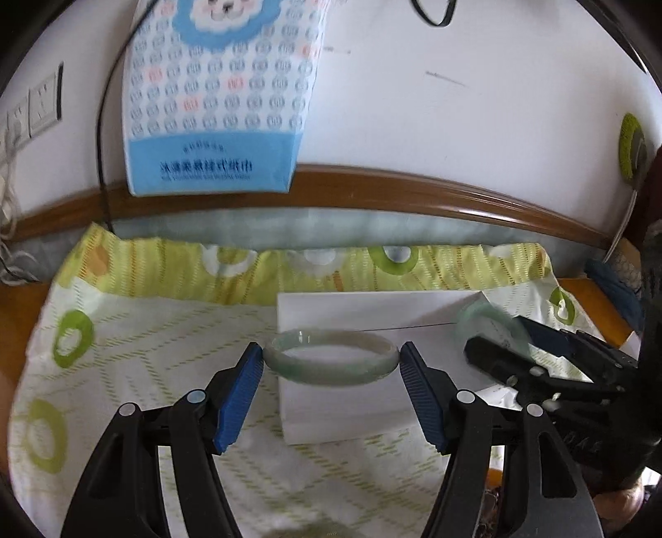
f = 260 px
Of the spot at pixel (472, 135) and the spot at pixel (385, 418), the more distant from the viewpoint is the spot at pixel (472, 135).
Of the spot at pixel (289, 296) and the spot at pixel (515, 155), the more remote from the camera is the spot at pixel (515, 155).
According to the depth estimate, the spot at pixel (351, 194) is 245 millimetres from the camera.
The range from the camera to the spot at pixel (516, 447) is 51 millimetres.
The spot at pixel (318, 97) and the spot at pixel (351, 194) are 110 millimetres apart.
